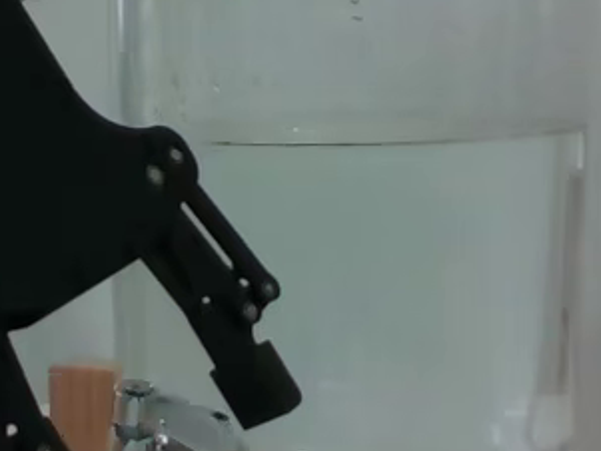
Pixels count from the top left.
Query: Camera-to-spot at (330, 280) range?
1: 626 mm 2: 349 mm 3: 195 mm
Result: 2: 349 mm
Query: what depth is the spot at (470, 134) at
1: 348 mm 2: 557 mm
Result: 1: 348 mm
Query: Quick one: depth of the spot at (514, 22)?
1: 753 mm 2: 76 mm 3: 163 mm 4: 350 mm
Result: 4: 350 mm
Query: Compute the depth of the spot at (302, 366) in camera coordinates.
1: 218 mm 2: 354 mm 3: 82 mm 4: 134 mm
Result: 2: 354 mm
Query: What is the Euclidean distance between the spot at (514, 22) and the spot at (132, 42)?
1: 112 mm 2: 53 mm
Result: 1: 112 mm
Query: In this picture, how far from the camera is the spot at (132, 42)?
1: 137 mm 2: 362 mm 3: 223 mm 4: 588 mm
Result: 2: 362 mm
